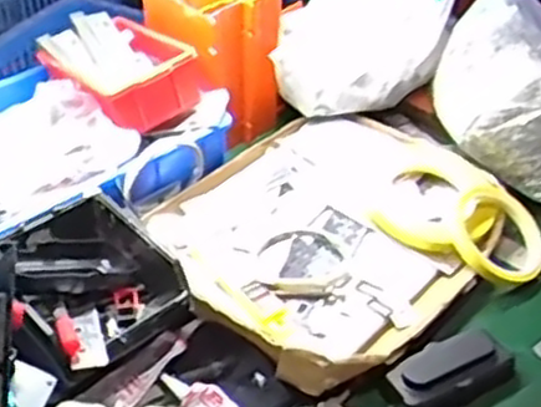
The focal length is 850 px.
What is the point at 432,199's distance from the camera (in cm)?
78.5

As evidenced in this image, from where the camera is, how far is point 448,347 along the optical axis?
25.85 inches

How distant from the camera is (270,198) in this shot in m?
0.808

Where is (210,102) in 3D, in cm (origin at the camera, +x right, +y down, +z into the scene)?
(-5.6, -9.5, 81.0)

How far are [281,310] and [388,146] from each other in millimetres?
252

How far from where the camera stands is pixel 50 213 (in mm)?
693

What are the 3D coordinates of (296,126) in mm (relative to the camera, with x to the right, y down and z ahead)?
(27, -80, 891)

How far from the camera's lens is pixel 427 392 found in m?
0.633

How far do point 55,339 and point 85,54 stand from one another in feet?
1.080

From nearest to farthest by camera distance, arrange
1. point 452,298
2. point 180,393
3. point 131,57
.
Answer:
1. point 180,393
2. point 452,298
3. point 131,57

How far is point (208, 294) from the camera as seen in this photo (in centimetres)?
70.6

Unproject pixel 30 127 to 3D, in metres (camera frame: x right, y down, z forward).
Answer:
(-0.216, -0.068, 0.771)

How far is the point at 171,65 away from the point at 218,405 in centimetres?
31.3

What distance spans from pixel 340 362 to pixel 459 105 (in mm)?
334

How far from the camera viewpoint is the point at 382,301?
2.297 ft

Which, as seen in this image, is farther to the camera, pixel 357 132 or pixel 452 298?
pixel 357 132

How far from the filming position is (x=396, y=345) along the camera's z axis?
0.666 metres

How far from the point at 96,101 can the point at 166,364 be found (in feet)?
0.832

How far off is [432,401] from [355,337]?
0.080m

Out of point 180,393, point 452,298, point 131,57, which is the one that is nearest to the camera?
point 180,393

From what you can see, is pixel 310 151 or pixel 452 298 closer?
pixel 452 298

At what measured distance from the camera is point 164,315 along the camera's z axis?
65.5 cm

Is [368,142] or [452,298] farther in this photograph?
[368,142]
